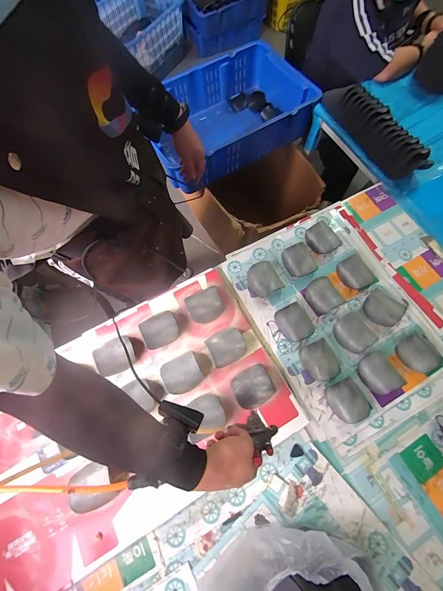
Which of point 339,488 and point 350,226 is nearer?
point 339,488

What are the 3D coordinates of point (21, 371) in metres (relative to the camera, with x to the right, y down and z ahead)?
(-0.175, 0.067, 0.223)

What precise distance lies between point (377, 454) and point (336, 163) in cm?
130.6

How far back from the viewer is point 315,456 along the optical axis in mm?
585

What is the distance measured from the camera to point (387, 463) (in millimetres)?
595

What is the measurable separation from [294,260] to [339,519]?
61.8cm

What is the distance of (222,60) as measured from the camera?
1113 mm

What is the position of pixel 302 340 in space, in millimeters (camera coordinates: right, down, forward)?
(213, 118, 667)

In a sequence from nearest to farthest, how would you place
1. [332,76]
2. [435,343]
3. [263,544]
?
[263,544] → [435,343] → [332,76]

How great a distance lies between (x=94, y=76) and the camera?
0.26 meters

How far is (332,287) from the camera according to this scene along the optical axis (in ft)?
2.27

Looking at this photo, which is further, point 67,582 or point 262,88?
point 262,88

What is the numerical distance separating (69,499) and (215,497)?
0.992 feet

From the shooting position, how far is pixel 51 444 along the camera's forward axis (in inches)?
23.46

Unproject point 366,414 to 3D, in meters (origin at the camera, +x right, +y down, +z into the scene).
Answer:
(0.329, 0.270, 0.573)

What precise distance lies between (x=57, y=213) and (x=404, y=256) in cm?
87.5

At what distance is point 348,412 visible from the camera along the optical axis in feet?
1.91

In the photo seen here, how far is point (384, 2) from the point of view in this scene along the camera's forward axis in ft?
3.18

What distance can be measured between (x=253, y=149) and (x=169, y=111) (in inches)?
22.88

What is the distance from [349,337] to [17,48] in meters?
0.73

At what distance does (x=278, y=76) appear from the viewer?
1115 millimetres

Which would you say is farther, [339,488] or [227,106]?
[227,106]

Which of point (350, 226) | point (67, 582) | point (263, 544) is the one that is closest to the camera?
point (263, 544)
